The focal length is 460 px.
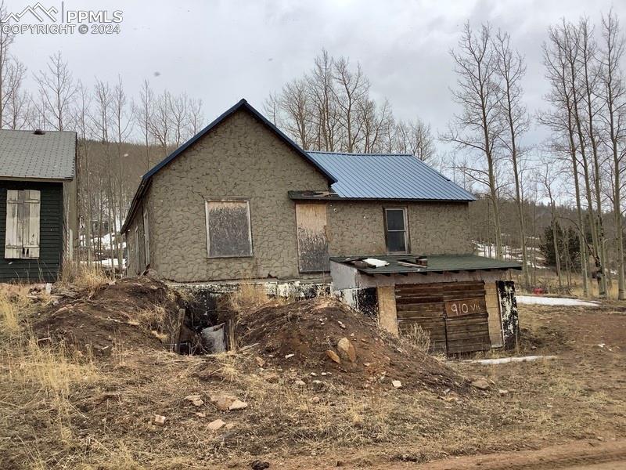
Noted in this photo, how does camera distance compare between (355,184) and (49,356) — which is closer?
(49,356)

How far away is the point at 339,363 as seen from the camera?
769 centimetres

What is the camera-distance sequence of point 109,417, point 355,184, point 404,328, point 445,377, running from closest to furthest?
point 109,417, point 445,377, point 404,328, point 355,184

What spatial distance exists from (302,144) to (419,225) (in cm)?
1874

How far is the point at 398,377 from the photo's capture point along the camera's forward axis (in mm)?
7637

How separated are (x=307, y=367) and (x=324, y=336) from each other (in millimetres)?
843

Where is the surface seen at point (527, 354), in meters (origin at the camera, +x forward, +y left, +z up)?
(14.12, -6.53, -3.64)

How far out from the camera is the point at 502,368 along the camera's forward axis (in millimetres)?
10820

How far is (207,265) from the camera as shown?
45.6ft

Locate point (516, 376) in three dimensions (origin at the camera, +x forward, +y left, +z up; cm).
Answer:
(970, -425, -296)

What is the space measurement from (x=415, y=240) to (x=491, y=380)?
8.70 m

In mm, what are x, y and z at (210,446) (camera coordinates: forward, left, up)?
(5004, 1112, -2280)

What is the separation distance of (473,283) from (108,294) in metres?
11.0

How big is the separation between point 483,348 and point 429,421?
32.4 ft

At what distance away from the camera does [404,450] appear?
5.12 metres

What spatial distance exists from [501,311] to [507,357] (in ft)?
7.16

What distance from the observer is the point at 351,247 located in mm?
16156

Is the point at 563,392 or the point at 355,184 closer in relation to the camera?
the point at 563,392

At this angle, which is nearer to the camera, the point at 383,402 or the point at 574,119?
the point at 383,402

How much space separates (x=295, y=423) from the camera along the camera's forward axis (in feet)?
18.6

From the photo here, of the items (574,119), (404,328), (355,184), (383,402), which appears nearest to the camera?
(383,402)

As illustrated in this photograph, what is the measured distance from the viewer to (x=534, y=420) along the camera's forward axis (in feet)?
21.0

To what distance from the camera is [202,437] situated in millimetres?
5176
